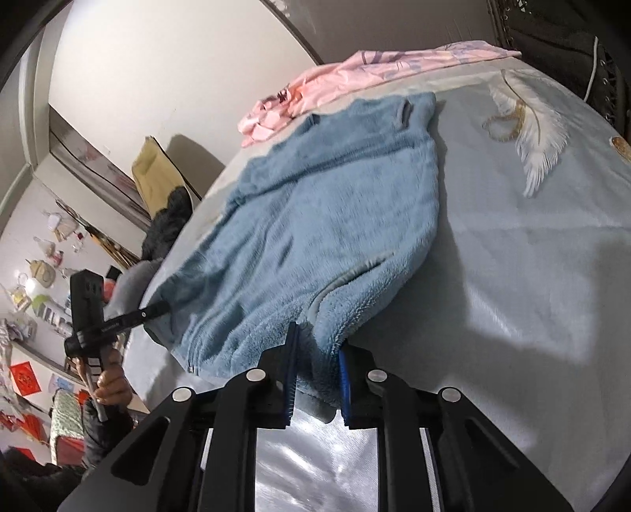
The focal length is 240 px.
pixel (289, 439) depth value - 161 mm
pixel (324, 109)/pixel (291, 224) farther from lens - pixel (324, 109)
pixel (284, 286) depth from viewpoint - 242 mm
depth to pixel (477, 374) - 112 mm
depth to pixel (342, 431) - 144 mm
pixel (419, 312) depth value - 156 mm
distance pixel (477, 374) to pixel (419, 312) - 61 mm
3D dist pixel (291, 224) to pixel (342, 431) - 232 mm
